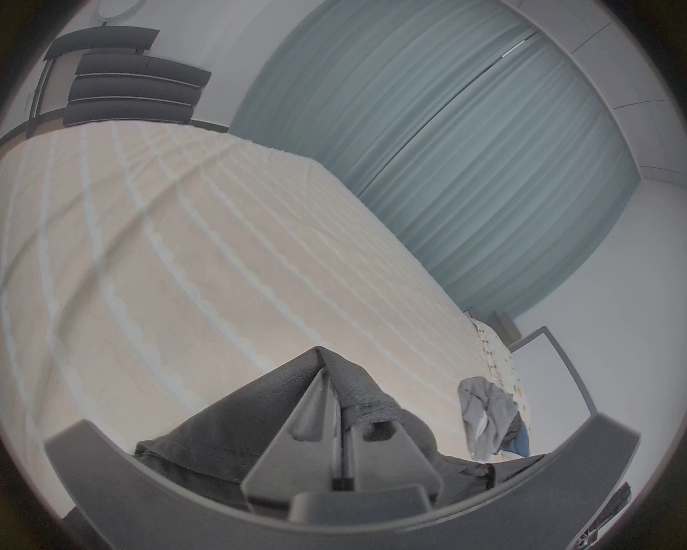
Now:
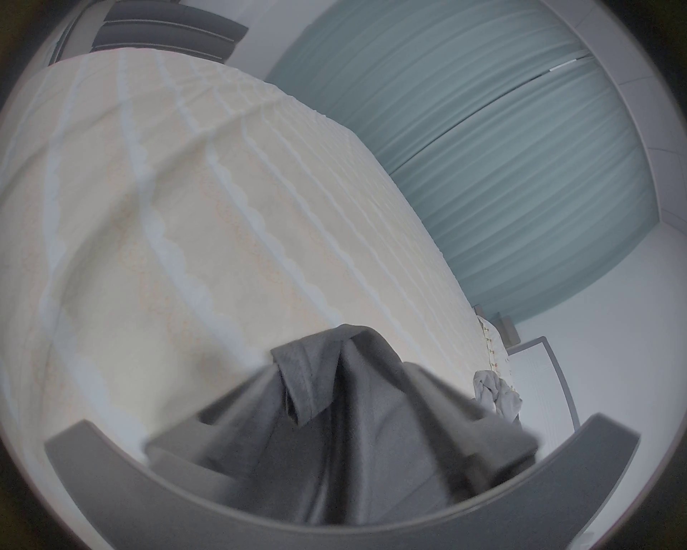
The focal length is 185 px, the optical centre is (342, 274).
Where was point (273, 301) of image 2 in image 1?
[184, 334]
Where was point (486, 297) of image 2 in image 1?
[478, 297]
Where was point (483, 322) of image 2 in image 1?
[477, 324]
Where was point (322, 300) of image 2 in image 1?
[230, 332]
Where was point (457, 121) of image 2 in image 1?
[416, 131]
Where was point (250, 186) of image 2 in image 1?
[177, 245]
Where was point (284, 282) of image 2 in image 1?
[195, 319]
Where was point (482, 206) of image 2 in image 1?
[455, 209]
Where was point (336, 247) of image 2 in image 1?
[255, 283]
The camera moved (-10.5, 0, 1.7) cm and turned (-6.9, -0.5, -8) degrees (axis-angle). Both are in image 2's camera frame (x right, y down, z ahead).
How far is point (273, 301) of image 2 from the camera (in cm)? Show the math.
Match in image 1: (184, 334)
Lens distortion: too large to triangulate
Depth ≈ 12.8 cm
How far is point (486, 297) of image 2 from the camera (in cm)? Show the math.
Match in image 1: (478, 297)
Lens distortion: too large to triangulate
Depth ≈ 135.3 cm
